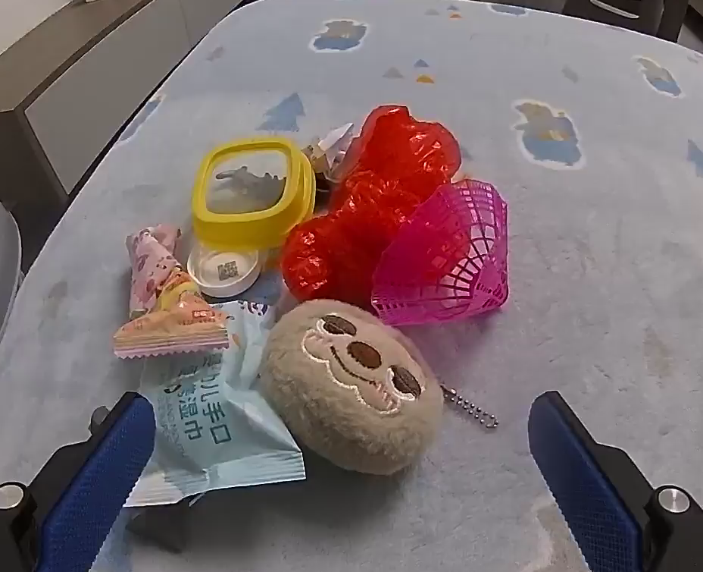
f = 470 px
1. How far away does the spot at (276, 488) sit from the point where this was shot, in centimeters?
Approximately 18.2 cm.
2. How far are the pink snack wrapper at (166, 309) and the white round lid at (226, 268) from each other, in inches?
Approximately 3.3 in.
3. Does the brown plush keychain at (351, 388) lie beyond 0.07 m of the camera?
Yes.
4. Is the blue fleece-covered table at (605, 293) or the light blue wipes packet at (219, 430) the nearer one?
The light blue wipes packet.
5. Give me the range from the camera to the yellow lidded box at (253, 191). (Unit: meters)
Approximately 0.245 m.
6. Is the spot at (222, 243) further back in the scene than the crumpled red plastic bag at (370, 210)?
Yes.
